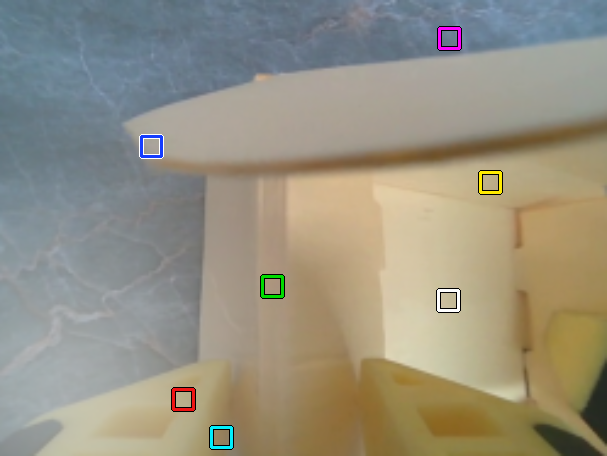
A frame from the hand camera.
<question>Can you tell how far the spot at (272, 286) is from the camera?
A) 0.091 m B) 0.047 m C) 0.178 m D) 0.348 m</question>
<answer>A)</answer>
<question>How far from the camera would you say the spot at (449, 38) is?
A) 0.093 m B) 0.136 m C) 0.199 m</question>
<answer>C)</answer>
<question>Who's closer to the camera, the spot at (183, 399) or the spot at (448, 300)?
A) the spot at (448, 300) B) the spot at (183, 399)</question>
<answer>B)</answer>
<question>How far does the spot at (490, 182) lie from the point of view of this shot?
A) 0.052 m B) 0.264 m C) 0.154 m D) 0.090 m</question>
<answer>C)</answer>
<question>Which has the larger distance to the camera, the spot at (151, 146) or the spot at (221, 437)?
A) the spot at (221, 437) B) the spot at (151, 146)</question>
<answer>B)</answer>
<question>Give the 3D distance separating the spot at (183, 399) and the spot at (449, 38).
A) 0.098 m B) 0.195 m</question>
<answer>B)</answer>
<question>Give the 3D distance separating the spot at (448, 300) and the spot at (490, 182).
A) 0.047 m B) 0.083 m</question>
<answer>A)</answer>
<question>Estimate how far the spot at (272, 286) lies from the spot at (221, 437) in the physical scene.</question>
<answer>0.031 m</answer>
